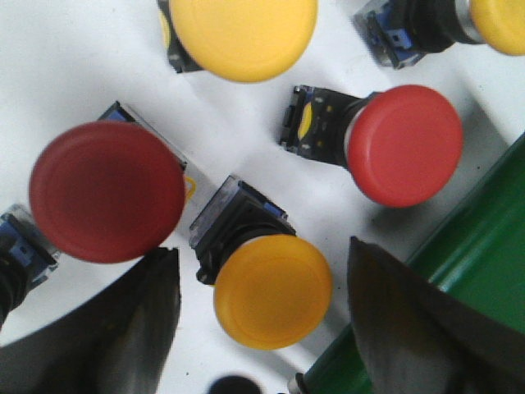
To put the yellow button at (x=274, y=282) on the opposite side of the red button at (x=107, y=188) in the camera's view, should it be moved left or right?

left

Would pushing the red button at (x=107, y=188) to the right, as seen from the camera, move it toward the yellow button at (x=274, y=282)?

yes

